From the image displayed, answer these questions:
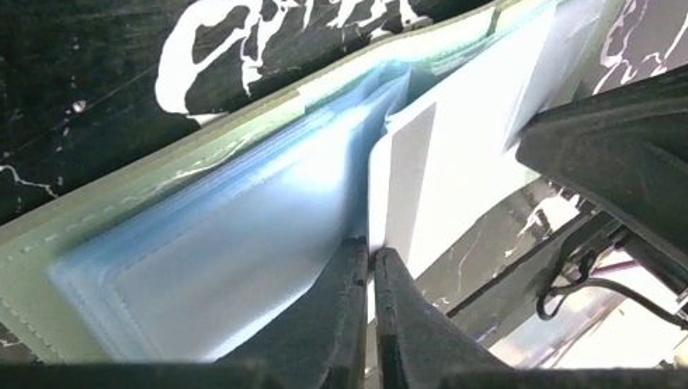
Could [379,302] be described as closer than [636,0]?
Yes

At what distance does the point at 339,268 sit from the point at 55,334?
51 mm

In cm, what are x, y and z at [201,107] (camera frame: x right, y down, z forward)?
(-2.3, -1.4, 9.8)

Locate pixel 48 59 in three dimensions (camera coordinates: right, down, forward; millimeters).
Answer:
(-36, -17, 76)

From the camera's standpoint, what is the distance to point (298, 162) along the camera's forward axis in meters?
0.11

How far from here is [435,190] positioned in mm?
154

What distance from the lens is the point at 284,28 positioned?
0.10 meters

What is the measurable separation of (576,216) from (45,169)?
30.5 centimetres

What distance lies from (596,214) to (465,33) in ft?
0.93

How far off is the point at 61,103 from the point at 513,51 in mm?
93

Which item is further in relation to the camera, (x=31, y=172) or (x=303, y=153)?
(x=303, y=153)

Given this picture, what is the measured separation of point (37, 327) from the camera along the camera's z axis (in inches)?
3.84

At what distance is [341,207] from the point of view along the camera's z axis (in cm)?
12.8

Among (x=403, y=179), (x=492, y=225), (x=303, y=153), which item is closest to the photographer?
(x=303, y=153)

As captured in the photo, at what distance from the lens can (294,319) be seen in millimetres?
95

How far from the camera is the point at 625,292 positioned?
424 millimetres

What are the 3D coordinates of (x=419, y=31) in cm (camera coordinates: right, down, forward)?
(1.5, -3.1, 11.6)

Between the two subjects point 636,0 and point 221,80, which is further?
point 636,0

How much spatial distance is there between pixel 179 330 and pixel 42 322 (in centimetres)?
2.7

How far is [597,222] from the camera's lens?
379mm

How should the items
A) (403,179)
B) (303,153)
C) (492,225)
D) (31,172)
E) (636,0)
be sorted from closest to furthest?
(31,172) < (303,153) < (403,179) < (636,0) < (492,225)

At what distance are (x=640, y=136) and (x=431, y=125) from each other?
0.220 ft

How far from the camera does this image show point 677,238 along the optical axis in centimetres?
15.9
